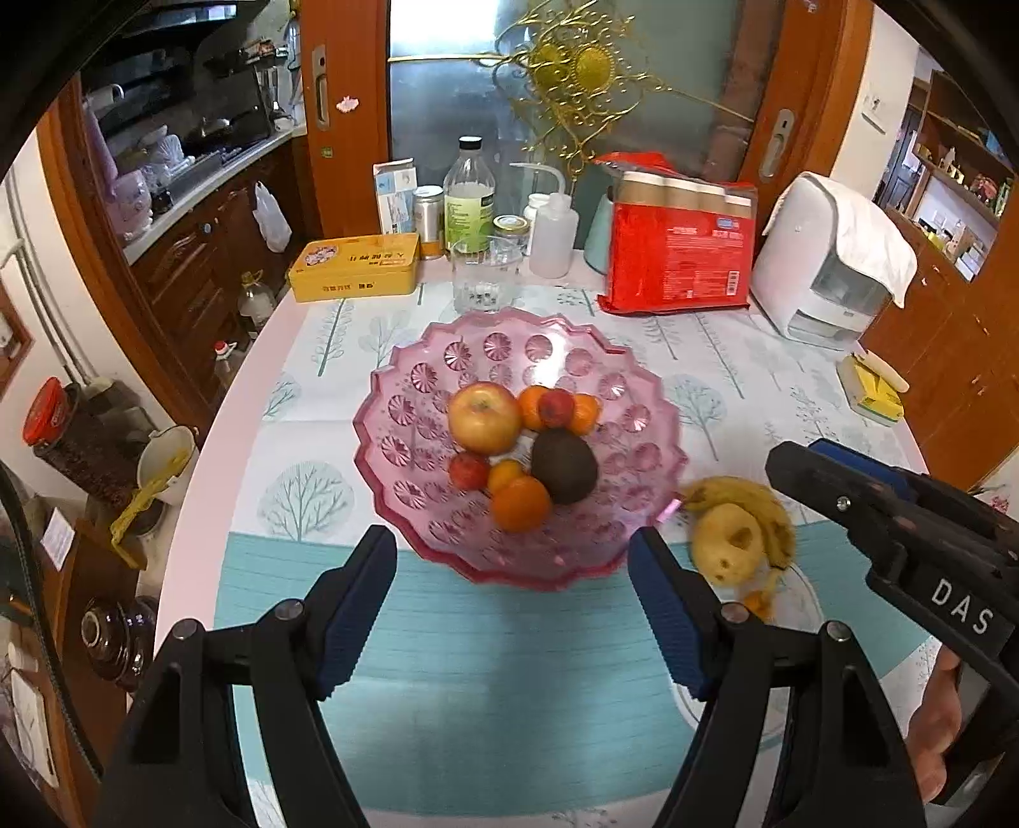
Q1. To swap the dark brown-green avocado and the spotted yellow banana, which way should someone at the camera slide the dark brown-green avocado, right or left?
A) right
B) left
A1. A)

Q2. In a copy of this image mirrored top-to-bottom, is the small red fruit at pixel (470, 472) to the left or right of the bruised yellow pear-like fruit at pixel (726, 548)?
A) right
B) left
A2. B)

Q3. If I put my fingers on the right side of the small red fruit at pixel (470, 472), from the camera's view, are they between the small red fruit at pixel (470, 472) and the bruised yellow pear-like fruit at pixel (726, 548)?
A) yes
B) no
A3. A)

